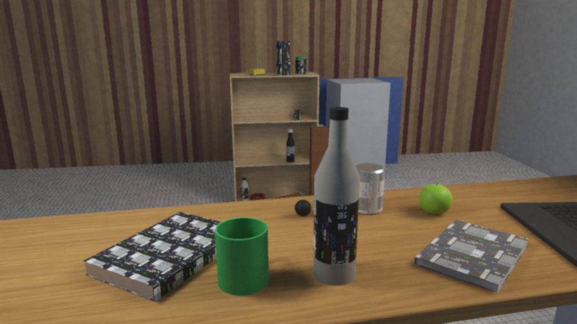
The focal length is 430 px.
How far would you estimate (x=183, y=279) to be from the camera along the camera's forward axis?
752 mm

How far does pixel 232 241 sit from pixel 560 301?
22.08 inches

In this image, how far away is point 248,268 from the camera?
0.700 meters

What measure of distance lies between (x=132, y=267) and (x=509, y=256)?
0.684 meters

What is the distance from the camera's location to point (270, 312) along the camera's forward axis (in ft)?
2.199

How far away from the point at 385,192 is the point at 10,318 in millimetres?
873

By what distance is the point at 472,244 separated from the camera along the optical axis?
0.848 meters

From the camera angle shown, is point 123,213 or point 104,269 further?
point 123,213

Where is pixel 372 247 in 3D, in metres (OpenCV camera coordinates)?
(0.170, 0.173, 0.872)

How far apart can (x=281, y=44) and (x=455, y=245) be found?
2.200 m

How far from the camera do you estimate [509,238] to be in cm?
87.2

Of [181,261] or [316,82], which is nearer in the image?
[181,261]

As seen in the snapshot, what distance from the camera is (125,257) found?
77.8 cm

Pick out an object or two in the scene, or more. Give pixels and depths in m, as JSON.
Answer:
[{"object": "mug", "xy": [242, 256], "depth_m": 0.692}, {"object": "bottle", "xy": [336, 207], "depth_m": 0.698}, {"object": "book", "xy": [473, 254], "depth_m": 0.809}]

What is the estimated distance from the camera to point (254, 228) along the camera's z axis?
0.766 m

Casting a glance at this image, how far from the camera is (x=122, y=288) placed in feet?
2.403

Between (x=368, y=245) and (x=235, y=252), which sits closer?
(x=235, y=252)

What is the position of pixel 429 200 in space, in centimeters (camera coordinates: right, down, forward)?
(32.7, 9.0, 99.9)
